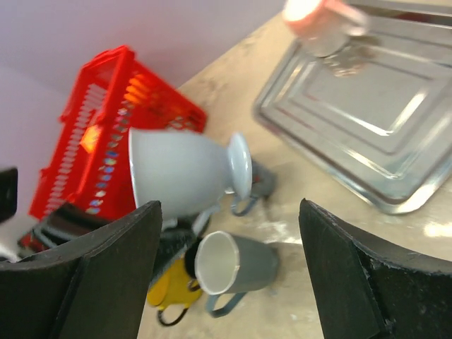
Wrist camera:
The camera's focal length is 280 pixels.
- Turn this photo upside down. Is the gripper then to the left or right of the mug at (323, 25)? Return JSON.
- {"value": "right"}
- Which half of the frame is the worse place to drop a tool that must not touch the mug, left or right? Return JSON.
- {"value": "right"}
